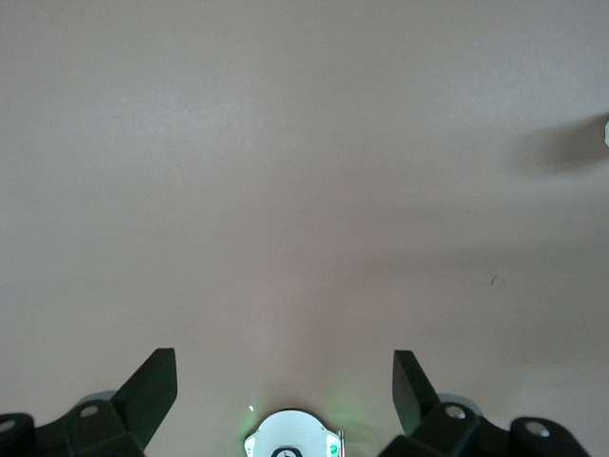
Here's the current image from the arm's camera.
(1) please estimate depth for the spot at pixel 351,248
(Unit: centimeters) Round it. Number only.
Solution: 66
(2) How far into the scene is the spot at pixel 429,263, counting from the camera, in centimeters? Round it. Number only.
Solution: 66
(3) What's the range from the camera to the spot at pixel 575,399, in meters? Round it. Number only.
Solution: 0.72
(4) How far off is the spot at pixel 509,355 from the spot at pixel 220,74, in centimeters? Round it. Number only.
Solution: 73
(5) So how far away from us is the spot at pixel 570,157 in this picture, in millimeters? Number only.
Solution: 626
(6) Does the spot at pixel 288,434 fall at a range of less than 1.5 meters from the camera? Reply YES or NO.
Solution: YES.
